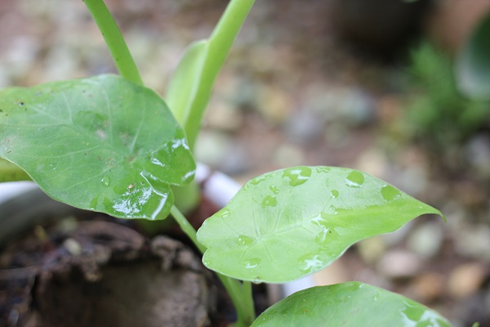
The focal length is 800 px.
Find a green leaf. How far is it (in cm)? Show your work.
Location: (300, 222)
Edges: (204, 245), (433, 208)
Apparent size = sqrt((433 - 204)**2 + (245 - 208)**2) = 232 px
Physical size ~ 8.9 cm
Distance = focal length * physical size / apparent size = 800 * 8.9 / 232 = 30.7 cm
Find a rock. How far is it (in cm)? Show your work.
Location: (342, 105)
Edges: (308, 98), (375, 112)
Apparent size = sqrt((375 - 308)**2 + (112 - 98)**2) = 68 px
Physical size ~ 5.8 cm
Distance = focal length * physical size / apparent size = 800 * 5.8 / 68 = 68.2 cm
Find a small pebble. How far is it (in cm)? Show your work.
Location: (399, 264)
Edges: (377, 265), (421, 264)
Apparent size = sqrt((421 - 377)**2 + (265 - 264)**2) = 44 px
Physical size ~ 3.2 cm
Distance = focal length * physical size / apparent size = 800 * 3.2 / 44 = 58.2 cm
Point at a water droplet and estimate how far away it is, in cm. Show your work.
Location: (297, 175)
Edges: (282, 176), (310, 173)
Apparent size = sqrt((310 - 282)**2 + (176 - 173)**2) = 28 px
Physical size ~ 1.1 cm
Distance = focal length * physical size / apparent size = 800 * 1.1 / 28 = 31.4 cm
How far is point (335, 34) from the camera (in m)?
0.757
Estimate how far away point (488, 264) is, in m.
0.574
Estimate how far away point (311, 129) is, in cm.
66.5
